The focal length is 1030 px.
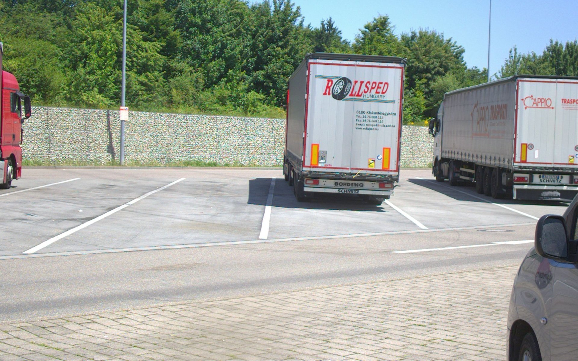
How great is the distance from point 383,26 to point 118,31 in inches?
935

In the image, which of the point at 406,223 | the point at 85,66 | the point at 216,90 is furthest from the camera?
the point at 216,90

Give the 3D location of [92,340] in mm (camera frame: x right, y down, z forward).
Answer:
(-1436, 1201, 7603)

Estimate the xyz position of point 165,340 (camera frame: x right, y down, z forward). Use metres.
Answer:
(-0.90, 1.21, 7.65)

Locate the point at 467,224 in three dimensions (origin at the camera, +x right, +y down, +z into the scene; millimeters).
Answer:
(4192, 1102, 23983)

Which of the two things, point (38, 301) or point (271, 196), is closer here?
point (38, 301)

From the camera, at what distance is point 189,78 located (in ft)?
177

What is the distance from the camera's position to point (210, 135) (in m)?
52.3

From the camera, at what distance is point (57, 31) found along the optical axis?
172ft

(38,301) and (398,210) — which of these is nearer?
(38,301)

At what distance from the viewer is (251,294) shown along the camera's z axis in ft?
36.3

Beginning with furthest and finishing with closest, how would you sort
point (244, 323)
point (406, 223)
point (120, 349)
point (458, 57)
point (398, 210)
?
point (458, 57), point (398, 210), point (406, 223), point (244, 323), point (120, 349)

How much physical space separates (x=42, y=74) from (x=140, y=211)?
26336 mm

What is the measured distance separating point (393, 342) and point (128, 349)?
6.74 feet

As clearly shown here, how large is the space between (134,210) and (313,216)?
418 cm

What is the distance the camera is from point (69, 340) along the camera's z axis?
7562mm

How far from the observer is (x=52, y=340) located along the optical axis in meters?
7.62

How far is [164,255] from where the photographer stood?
15577 mm

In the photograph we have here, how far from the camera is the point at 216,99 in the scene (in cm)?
5577

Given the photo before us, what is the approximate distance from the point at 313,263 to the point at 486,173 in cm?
2422

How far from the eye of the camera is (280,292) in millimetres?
11153

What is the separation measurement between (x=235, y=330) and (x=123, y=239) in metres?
10.1

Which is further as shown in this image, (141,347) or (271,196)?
(271,196)
